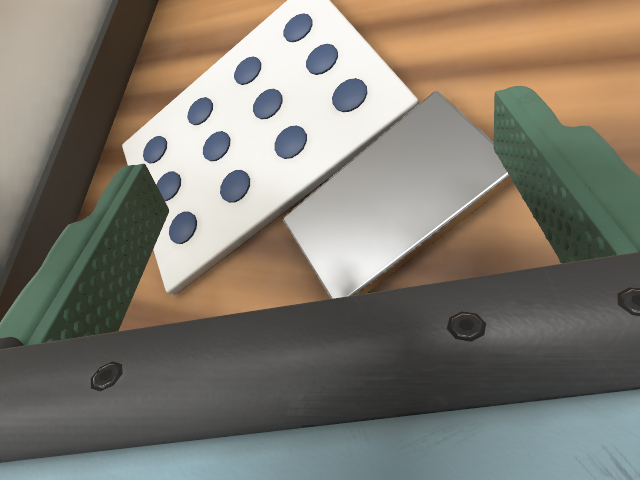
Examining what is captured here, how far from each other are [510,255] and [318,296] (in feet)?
0.289

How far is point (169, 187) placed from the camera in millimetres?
283

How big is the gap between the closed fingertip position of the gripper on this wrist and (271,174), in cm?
10.6

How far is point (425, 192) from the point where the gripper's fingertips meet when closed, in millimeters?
75

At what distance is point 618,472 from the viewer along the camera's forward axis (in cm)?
4.3

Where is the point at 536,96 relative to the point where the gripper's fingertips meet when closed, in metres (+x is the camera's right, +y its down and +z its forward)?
(0.060, -0.012, -0.023)

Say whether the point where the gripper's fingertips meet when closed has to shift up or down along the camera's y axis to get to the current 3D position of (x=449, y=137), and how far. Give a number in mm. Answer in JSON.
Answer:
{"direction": "up", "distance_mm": 19}

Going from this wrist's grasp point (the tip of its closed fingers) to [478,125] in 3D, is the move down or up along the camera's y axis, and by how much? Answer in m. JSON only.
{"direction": "up", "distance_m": 0.026}

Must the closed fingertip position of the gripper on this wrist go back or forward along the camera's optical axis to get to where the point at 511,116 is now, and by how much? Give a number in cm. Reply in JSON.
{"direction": "back", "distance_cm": 2.6}

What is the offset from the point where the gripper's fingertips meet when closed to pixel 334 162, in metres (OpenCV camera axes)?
(0.008, -0.012, 0.086)

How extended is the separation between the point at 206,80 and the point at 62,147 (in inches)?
4.42

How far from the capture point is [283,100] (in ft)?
0.878

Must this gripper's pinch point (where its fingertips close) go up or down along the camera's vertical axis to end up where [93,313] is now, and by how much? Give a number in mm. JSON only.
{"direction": "down", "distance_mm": 45}

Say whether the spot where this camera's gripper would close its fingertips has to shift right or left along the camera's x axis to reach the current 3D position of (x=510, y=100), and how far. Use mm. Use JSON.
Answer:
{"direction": "right", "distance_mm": 54}

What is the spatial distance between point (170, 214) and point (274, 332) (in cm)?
23.0

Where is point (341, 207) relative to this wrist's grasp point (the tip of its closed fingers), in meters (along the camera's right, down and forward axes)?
(0.011, 0.012, 0.075)

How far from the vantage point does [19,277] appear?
302 mm

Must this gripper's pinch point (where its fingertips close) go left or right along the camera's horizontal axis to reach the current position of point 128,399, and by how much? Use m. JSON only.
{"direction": "left", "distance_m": 0.025}

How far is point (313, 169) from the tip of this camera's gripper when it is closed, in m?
0.091

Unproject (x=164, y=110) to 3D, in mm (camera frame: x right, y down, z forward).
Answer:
(-106, -88, 316)
